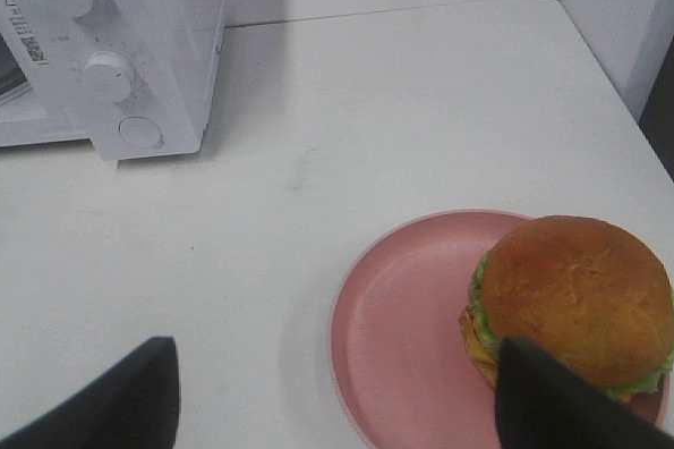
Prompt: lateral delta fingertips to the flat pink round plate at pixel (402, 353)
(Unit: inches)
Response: Maybe 1.9 inches right.

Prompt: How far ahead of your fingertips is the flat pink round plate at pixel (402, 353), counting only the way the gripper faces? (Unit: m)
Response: 0.225 metres in the pointing direction.

